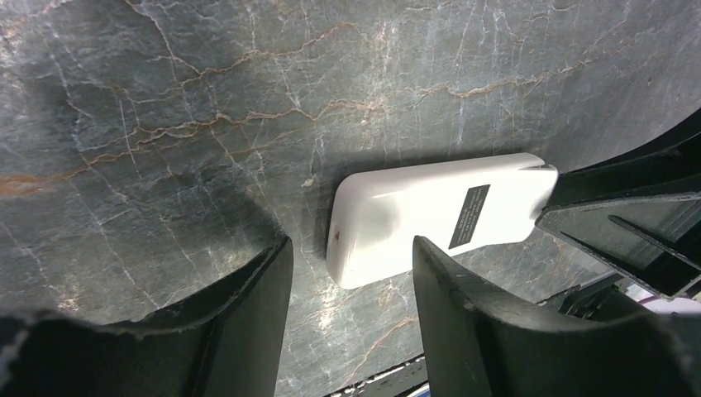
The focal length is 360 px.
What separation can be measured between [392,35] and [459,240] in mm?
107

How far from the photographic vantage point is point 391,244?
157 mm

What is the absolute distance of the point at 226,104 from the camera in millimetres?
110

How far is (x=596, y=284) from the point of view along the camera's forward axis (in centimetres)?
45.4

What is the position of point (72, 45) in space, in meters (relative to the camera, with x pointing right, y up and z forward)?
(-0.068, 0.037, 0.085)

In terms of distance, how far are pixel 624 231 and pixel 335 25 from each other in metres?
0.19

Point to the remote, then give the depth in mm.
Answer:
(397, 227), 153 mm

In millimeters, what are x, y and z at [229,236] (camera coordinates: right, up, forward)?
(-48, -14, 135)

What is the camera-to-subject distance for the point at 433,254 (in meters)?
0.12

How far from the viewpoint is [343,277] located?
15.3 cm

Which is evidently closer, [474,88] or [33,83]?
[33,83]

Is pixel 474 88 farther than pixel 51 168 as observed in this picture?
Yes

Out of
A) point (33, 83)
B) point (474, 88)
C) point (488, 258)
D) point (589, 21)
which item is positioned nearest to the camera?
point (33, 83)

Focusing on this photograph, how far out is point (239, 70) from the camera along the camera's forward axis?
0.352 feet

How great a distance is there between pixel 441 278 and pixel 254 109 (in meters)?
0.08

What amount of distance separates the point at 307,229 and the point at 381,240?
0.105ft

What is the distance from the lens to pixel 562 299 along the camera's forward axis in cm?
41.1

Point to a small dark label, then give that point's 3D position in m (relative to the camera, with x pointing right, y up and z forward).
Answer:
[469, 217], at (0.057, -0.009, 0.180)

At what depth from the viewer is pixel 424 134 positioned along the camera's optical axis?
16.2cm
